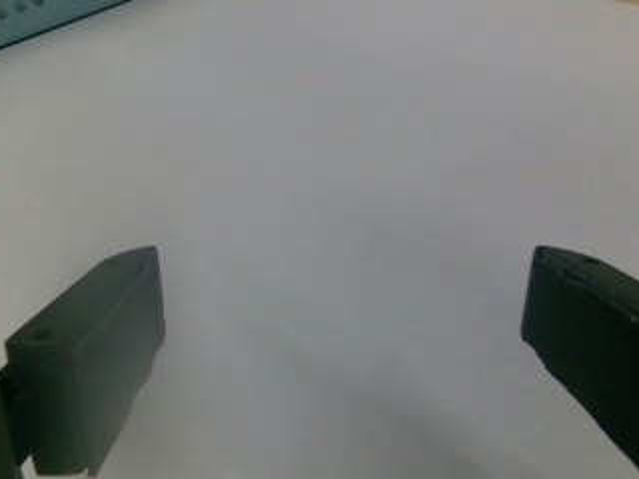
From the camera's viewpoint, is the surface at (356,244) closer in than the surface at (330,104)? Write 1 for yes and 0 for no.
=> 1
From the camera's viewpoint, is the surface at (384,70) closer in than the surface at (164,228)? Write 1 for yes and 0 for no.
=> 0
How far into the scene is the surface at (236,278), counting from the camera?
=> 175 millimeters
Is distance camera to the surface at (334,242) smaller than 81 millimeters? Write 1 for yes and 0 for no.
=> 0
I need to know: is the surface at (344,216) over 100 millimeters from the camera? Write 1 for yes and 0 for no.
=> 1
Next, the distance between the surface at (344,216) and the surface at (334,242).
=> 16 millimeters
